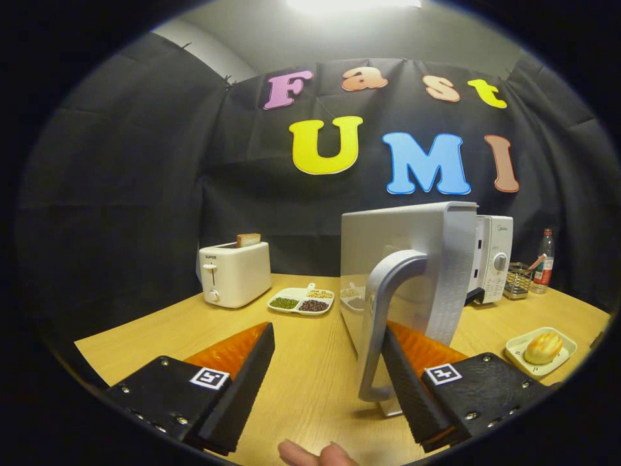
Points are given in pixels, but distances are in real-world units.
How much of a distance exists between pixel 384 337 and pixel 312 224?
716 mm

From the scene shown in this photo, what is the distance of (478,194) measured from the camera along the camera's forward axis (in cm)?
62.0

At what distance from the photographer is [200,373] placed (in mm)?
61

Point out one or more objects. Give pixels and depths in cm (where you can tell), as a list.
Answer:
- yellowish bun (543,347)
- wire holder (518,279)
- white microwave (490,259): 34.5 cm
- small pale plate (519,354)
- white toaster (234,272): 45.9 cm
- curved door handle (381,310): 11.5 cm

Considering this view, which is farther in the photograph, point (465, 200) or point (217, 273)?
point (465, 200)

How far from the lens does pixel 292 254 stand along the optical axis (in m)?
0.84

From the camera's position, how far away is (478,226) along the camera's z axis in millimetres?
371

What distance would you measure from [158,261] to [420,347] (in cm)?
90.0

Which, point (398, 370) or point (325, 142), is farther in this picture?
point (325, 142)

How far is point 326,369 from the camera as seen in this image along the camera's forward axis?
245mm

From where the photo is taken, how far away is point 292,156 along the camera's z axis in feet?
2.74

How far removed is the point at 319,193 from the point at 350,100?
0.54 metres

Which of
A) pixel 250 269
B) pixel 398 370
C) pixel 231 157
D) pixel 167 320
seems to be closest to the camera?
pixel 398 370

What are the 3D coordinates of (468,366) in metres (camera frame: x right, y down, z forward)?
(0.068, 0.066, 0.053)

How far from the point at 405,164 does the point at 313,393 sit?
830 millimetres

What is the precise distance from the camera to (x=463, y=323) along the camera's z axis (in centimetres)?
31.2

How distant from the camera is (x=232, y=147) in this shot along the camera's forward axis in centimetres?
88.8

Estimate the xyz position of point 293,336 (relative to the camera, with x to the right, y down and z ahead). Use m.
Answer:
(-0.034, 0.217, 0.346)
